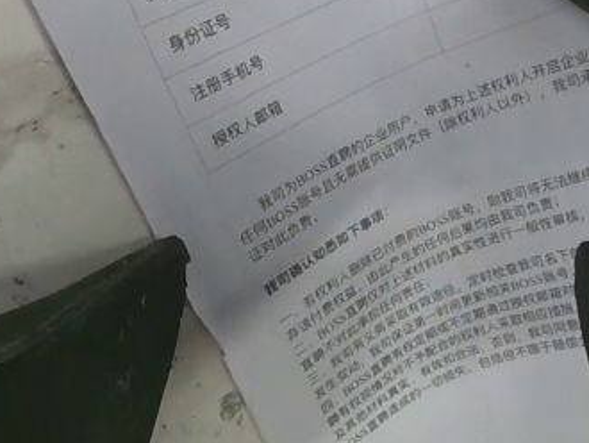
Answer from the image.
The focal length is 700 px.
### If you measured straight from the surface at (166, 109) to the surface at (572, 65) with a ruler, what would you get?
~0.11 m

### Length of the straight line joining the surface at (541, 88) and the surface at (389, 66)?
~0.05 m

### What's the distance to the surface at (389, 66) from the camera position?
~0.17 m

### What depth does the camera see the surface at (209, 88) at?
~0.15 m

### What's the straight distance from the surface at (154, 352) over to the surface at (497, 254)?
~0.11 m

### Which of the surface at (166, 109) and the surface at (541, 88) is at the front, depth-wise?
the surface at (166, 109)

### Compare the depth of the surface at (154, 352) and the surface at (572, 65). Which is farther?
the surface at (572, 65)

